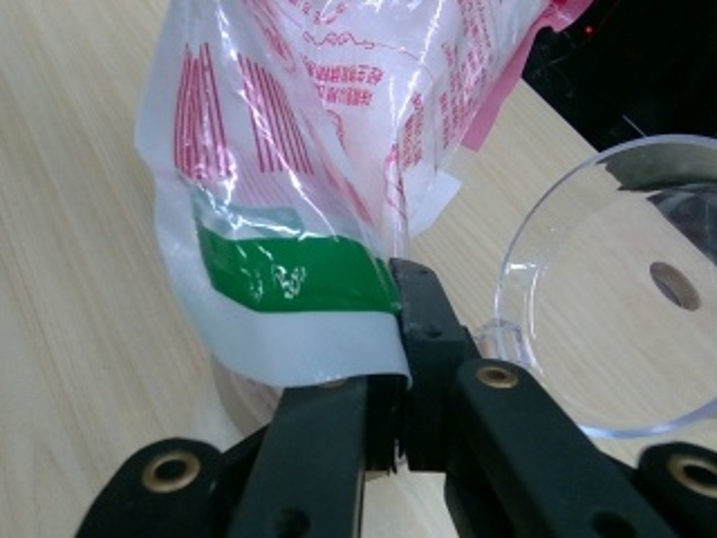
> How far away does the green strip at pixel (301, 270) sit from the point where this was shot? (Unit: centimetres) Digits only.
8.4
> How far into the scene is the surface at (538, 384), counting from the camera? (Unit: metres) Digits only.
0.072
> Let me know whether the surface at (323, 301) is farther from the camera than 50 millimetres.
yes
